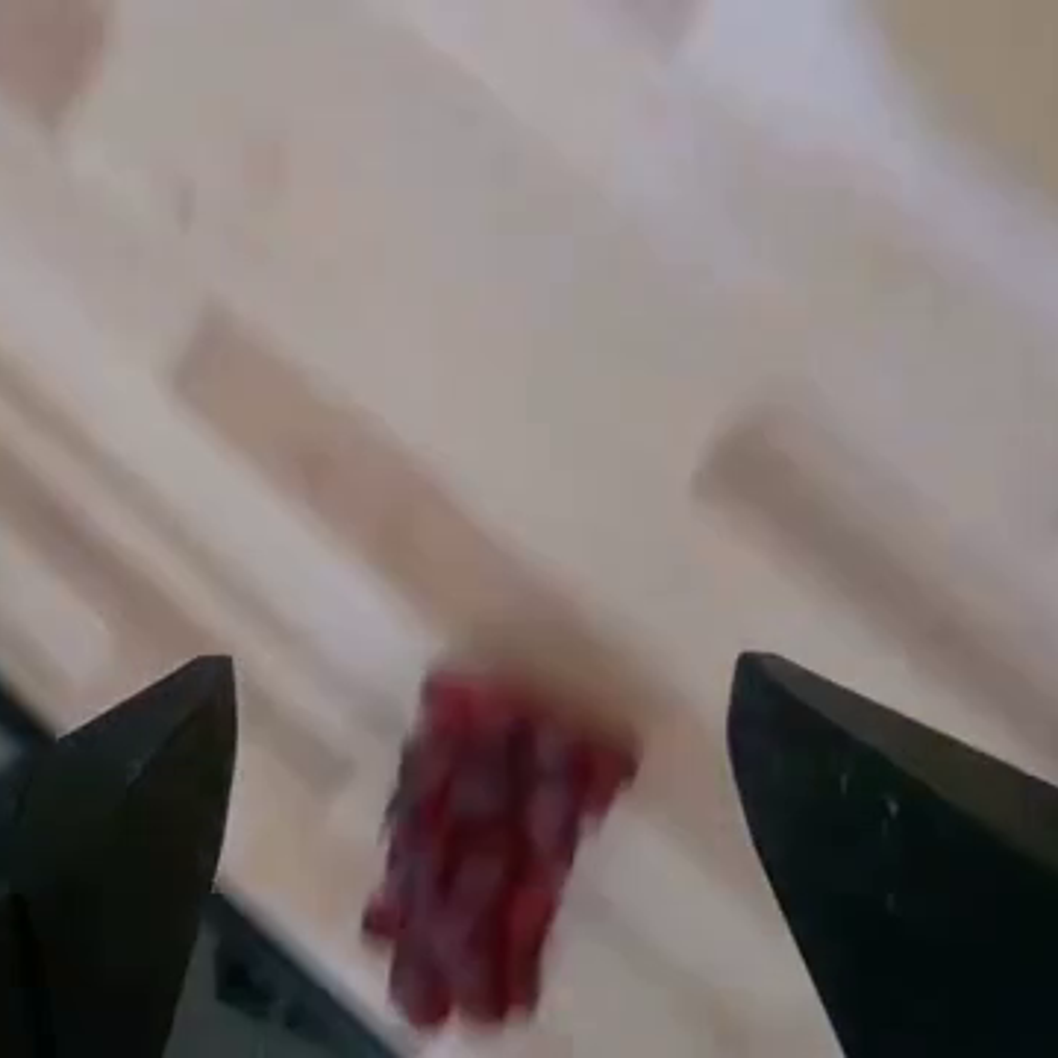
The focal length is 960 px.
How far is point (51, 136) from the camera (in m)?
0.329
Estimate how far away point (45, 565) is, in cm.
37.2
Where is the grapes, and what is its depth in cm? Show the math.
Location: (480, 839)
Edge pixels: (386, 818), (561, 893)
Span in the image = sqrt((561 - 386)^2 + (893 - 818)^2) = 190 px
True span ≈ 6.0 cm
Depth = focal length * true span / span in the image = 960 * 6.0 / 190 = 30.3 cm
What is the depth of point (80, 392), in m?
0.348
